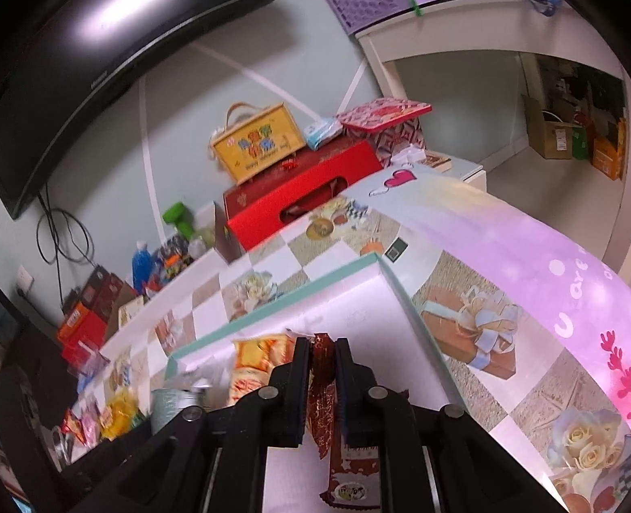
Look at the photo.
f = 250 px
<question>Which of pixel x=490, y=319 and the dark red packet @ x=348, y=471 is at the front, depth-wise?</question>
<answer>The dark red packet @ x=348, y=471.</answer>
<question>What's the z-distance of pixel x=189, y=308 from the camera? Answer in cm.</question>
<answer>36.2 cm.</answer>
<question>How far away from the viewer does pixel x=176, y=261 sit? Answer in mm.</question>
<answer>577 mm.</answer>
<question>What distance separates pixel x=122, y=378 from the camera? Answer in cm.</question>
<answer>31.9 cm.</answer>
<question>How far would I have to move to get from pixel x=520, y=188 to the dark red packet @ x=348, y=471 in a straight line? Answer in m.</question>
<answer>1.253 m.</answer>
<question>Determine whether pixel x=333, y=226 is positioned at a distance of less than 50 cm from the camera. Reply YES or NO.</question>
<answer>YES.</answer>
